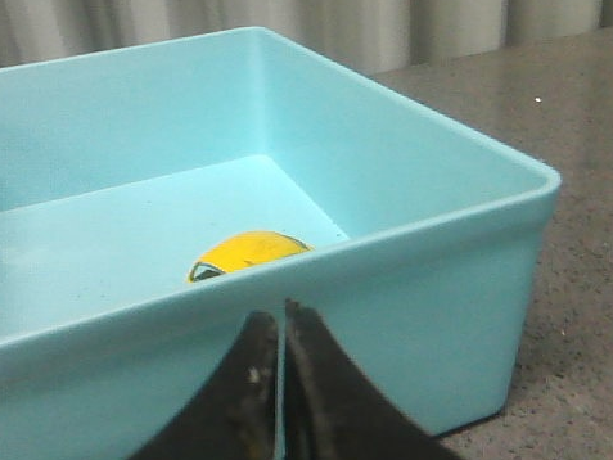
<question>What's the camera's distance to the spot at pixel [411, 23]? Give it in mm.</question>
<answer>About 676 mm from the camera.</answer>
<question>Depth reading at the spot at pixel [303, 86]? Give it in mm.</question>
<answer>391 mm from the camera.</answer>
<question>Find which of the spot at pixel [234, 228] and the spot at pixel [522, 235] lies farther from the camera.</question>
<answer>The more distant is the spot at pixel [234, 228].</answer>
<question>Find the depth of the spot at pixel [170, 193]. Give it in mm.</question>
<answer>Somewhere near 447 mm.</answer>
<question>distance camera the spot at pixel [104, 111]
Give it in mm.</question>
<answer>Its depth is about 428 mm.</answer>
